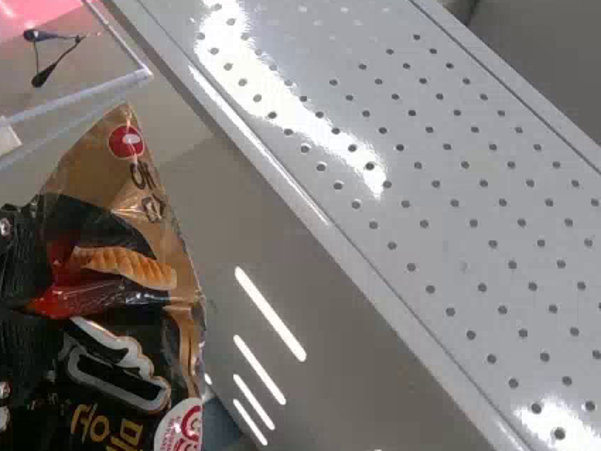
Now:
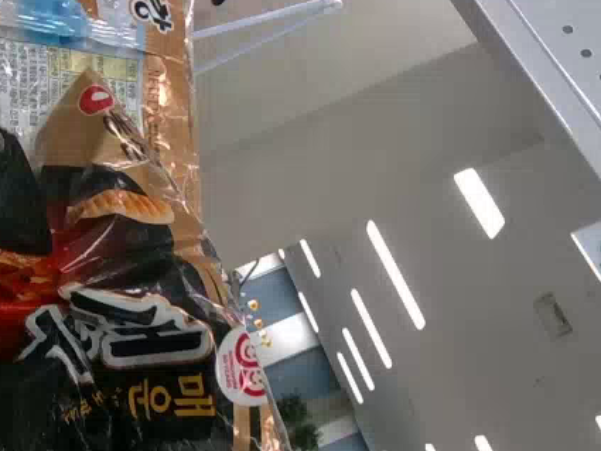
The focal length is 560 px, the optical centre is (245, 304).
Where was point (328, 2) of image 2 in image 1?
[141, 75]
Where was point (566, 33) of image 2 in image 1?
[256, 98]
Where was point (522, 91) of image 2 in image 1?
[230, 146]
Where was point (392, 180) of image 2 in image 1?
[239, 227]
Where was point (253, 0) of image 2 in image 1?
[75, 80]
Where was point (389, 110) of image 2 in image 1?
[220, 165]
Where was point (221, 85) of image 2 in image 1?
[55, 161]
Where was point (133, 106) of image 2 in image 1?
out of view
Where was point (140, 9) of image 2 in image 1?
out of view
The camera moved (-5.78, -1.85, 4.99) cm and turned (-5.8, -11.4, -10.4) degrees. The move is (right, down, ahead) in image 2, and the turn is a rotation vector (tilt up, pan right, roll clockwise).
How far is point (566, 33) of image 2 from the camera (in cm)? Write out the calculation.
In image 1: (256, 98)
Lens distortion: small
Corrected for the turn = (256, 98) rotated by (5.8, 11.4, 10.4) degrees = (418, 40)
Shift in x = 418 − 566 = -148 px
Pixels from centre = 418 − 245 = 173 px
Depth = (focal length × move right − pixels from centre × move ahead) / shift = (560 × (-5.78) − 173 × 4.99) / (-148) = (-3236.8 − 863.27) / (-148) = -4100.07 / (-148) = 27.7 cm
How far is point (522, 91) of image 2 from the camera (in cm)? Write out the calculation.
In image 1: (230, 146)
Lens distortion: small
Corrected for the turn = (230, 146) rotated by (5.8, 11.4, 10.4) degrees = (379, 89)
Shift in x = 379 − 522 = -143 px
Pixels from centre = 379 − 245 = 134 px
Depth = (focal length × move right − pixels from centre × move ahead) / shift = (560 × (-5.78) − 134 × 4.99) / (-143) = (-3236.8 − 668.66) / (-143) = -3905.46 / (-143) = 27.3 cm
